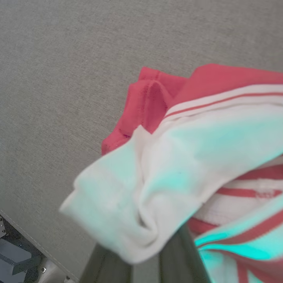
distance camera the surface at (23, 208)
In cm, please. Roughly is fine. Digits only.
22

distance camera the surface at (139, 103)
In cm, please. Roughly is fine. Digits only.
16

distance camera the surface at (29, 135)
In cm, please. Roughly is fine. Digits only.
23

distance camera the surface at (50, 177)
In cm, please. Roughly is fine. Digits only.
21

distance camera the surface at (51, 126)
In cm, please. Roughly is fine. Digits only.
22

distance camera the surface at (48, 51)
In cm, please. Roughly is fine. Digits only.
25

